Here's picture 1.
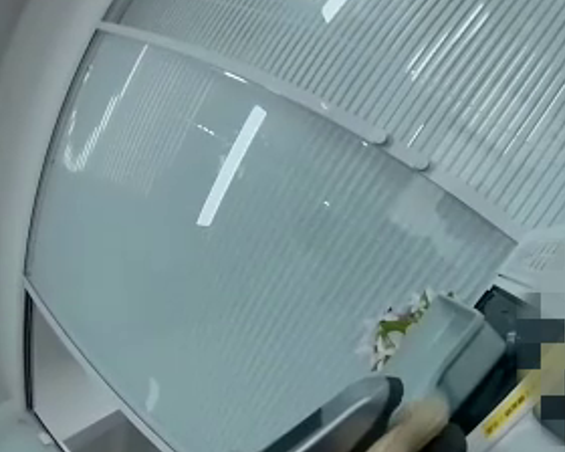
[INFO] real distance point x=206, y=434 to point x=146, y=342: 0.34 m
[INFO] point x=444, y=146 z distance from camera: 0.56 m
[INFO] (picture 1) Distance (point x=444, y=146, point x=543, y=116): 0.21 m
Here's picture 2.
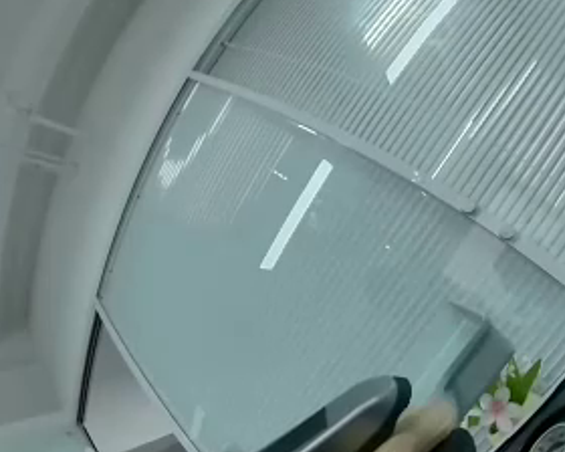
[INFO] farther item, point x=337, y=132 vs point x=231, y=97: Point x=231, y=97
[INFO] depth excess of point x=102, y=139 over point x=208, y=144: 0.60 m
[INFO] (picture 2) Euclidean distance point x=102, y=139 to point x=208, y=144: 0.99 m
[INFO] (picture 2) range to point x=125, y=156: 1.46 m
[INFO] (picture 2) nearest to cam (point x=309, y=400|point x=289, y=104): Point x=309, y=400
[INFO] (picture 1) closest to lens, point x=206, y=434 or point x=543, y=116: Point x=543, y=116
